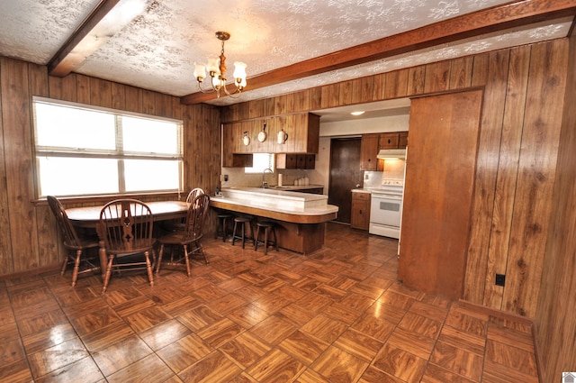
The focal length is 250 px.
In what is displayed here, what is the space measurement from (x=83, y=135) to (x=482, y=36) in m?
4.42

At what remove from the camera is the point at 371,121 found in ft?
16.8

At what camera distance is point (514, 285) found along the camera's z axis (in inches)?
90.5

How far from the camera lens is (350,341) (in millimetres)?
1929

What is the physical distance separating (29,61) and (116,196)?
1.75 meters

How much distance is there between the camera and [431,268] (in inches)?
107

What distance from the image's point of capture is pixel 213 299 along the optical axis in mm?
2477

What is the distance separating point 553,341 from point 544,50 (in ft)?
7.22

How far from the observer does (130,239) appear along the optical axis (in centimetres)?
273

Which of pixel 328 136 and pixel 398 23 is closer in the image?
pixel 398 23

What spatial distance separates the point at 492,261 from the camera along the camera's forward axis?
240 centimetres

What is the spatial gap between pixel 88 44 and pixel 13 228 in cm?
227

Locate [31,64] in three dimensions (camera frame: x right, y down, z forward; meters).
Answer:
(-2.89, -1.43, 2.87)

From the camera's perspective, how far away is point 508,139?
228cm

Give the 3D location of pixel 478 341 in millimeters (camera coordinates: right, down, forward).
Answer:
(1498, 1176, 2006)

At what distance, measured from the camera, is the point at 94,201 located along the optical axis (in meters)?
3.39

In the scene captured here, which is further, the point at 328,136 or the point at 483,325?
the point at 328,136

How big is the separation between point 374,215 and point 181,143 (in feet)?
12.5

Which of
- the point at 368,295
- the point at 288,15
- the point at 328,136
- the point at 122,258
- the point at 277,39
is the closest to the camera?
the point at 288,15

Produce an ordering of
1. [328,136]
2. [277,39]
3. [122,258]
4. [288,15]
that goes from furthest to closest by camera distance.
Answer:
[328,136]
[122,258]
[277,39]
[288,15]

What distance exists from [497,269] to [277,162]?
4.40 m

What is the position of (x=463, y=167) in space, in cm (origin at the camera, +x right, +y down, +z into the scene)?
(171, -24, 248)

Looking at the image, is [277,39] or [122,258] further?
[122,258]
